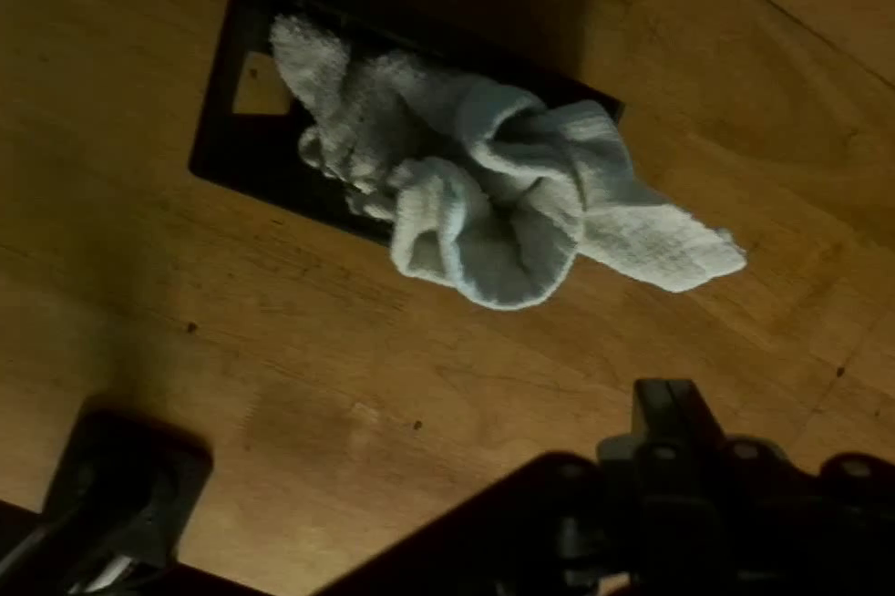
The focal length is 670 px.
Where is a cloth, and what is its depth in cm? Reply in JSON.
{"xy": [514, 151], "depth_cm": 22.1}
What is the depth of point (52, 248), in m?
0.358
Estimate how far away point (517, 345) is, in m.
0.401
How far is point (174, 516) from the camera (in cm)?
40.3
